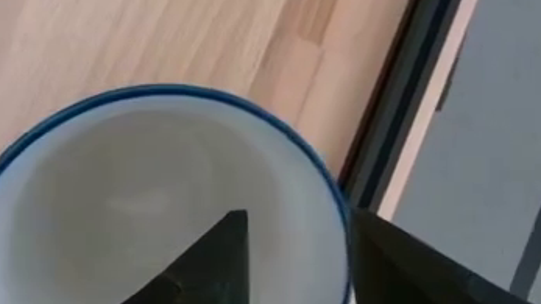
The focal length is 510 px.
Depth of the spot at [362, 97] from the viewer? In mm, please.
286mm
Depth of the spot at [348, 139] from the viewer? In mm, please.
287mm
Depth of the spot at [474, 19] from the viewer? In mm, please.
1241mm
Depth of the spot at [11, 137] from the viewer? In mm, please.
194mm
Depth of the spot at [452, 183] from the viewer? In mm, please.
1280mm
